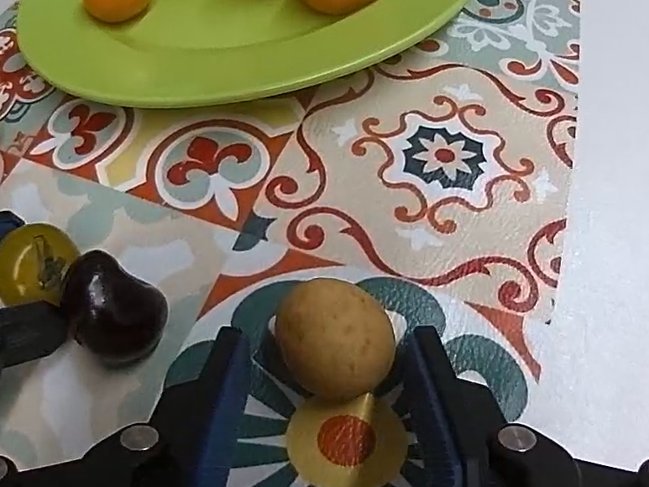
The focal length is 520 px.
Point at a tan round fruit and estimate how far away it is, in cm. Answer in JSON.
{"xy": [335, 336], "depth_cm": 10.7}
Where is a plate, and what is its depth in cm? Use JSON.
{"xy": [214, 37], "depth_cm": 19.3}
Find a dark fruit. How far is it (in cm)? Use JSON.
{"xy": [116, 313], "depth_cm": 11.8}
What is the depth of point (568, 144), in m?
0.162
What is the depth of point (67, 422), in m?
0.120
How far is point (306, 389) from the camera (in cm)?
11.3
